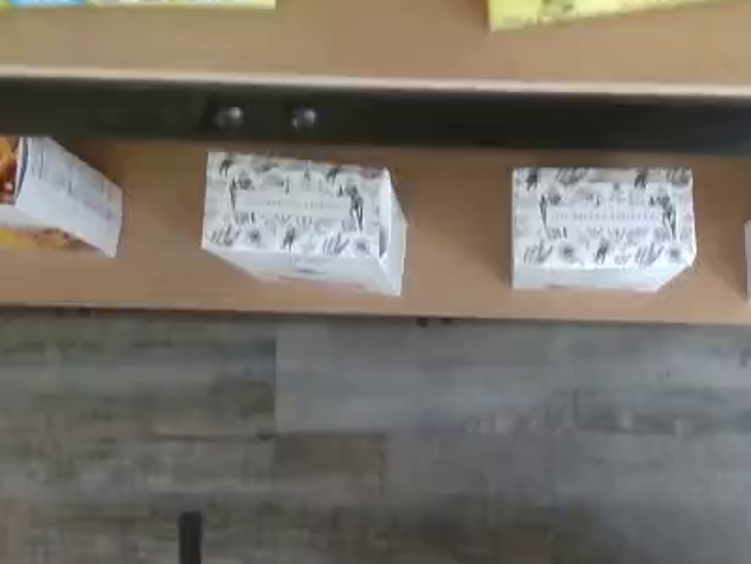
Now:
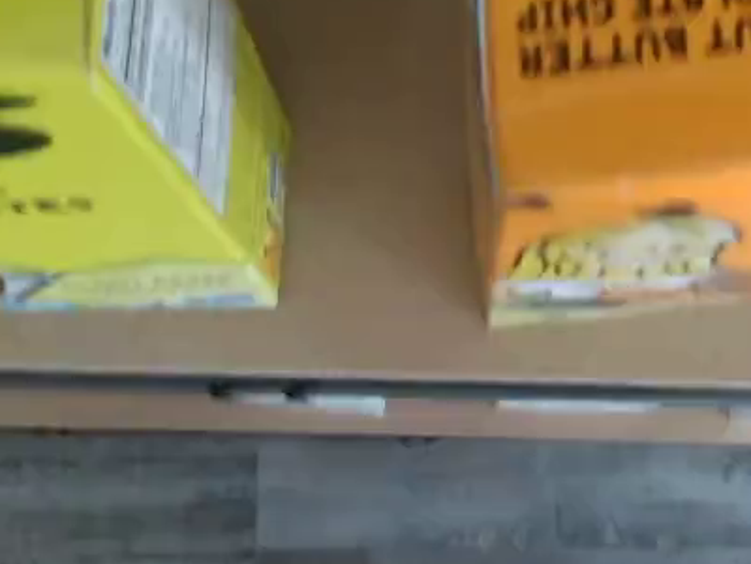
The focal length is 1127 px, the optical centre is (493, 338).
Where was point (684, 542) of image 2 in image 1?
[701, 426]
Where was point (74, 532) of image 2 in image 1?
[96, 414]
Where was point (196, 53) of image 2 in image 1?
out of view
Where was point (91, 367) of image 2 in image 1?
[89, 70]
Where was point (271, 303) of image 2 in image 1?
[269, 1]
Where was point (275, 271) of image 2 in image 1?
out of view
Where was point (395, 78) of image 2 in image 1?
out of view
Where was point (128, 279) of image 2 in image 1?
out of view
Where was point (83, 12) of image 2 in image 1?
out of view
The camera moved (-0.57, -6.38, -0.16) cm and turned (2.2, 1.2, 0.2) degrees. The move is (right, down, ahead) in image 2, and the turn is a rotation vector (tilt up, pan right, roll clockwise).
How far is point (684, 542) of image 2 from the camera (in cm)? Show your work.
In image 1: (701, 426)
Lens distortion: small
Without the rotation = (701, 426) rotated by (-2.2, -1.2, -0.2) degrees = (678, 469)
Disparity in y = 469 - 542 = -73 px
Pixels from centre = 469 - 338 = 131 px
Depth = (focal length · move down - pixels from centre · move ahead) / disparity = (1127 · (-6.38) - 131 · (-0.16)) / (-73) = (-7190.26 - (-20.96)) / (-73) = -7169.3 / (-73) = 98.2 cm
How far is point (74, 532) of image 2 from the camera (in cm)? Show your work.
In image 1: (96, 414)
Lens distortion: small
Without the rotation = (96, 414) rotated by (-2.2, -1.2, -0.2) degrees = (68, 460)
Disparity in y = 460 - 532 = -72 px
Pixels from centre = 460 - 338 = 122 px
Depth = (focal length · move down - pixels from centre · move ahead) / disparity = (1127 · (-6.38) - 122 · (-0.16)) / (-72) = (-7190.26 - (-19.52)) / (-72) = -7170.74 / (-72) = 99.6 cm
